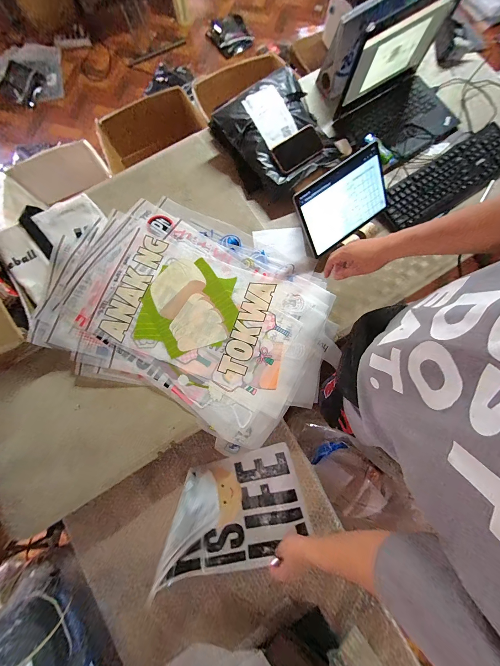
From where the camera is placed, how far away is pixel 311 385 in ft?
2.09

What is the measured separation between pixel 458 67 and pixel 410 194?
1.729 ft

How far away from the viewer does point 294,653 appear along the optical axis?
60.6 centimetres

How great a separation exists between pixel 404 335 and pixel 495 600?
0.27m

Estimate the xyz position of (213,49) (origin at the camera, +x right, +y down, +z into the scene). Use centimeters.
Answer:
(-27.0, -212.3, 193.6)

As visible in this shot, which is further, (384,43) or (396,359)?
(384,43)

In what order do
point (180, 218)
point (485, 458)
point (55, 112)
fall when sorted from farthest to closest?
point (55, 112) > point (180, 218) > point (485, 458)

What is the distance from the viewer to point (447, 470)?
0.27m

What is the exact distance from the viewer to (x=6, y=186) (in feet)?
3.99

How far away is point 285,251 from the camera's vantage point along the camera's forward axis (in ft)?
2.32

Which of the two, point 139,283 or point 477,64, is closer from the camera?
point 139,283

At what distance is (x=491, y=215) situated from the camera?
0.34 metres

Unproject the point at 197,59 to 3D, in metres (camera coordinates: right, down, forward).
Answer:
(-0.393, -2.049, 1.937)

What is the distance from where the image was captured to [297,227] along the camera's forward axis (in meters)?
0.71

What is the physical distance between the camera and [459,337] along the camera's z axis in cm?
27.3

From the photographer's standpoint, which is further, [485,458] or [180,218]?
[180,218]

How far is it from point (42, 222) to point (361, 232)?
827 millimetres

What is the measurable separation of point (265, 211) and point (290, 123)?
0.24 metres

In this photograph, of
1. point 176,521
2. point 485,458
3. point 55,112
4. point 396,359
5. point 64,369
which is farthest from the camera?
point 55,112

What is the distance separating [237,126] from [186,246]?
344 mm

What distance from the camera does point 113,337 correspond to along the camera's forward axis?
0.65 metres

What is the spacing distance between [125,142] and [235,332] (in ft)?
4.43

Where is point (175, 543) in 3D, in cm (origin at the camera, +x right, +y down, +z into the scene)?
(-16.4, 46.2, 56.8)
